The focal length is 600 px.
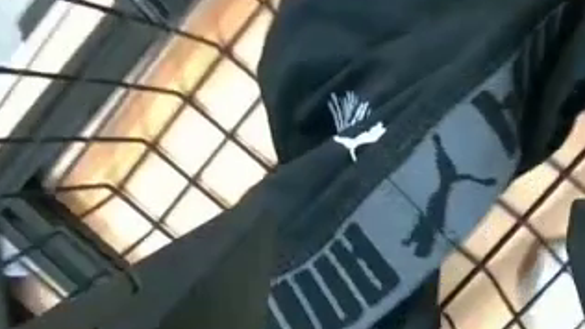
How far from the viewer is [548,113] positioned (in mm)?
209

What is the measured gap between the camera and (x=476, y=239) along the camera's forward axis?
27.7 centimetres

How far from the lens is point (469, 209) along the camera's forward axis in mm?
213

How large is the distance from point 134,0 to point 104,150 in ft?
0.24

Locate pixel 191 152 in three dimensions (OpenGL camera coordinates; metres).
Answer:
(-0.048, 0.006, -0.299)

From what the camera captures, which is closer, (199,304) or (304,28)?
(199,304)

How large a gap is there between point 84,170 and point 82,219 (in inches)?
0.96

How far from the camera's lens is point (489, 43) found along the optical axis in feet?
0.66

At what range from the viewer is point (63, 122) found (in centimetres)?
30.6

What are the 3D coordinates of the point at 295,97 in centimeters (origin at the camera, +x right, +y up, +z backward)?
(0.2, 2.8, -24.5)

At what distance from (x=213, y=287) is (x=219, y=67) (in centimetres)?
22.1

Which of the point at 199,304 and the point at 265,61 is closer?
the point at 199,304

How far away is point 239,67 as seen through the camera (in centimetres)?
28.6

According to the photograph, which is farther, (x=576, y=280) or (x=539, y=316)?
(x=539, y=316)

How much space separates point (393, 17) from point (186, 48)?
10.8 cm

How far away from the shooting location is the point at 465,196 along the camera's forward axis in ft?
0.69

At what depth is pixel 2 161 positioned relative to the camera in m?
0.31
